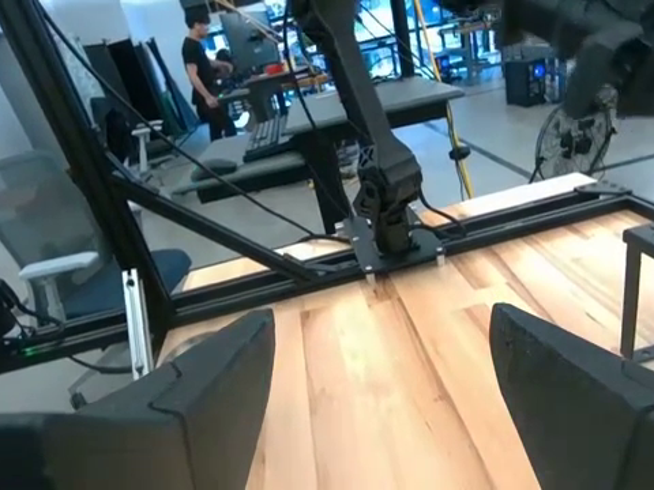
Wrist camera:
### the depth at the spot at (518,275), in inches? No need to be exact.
The depth is 23 inches.

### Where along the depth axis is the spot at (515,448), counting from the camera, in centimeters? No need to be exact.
Roughly 36 centimeters from the viewpoint.

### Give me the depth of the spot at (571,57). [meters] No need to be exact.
Close to 0.33 meters.

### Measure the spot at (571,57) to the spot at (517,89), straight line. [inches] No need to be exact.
201 inches or so.

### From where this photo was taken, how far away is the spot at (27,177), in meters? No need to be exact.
The spot at (27,177) sits about 1.90 meters away.

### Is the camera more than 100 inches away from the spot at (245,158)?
No.

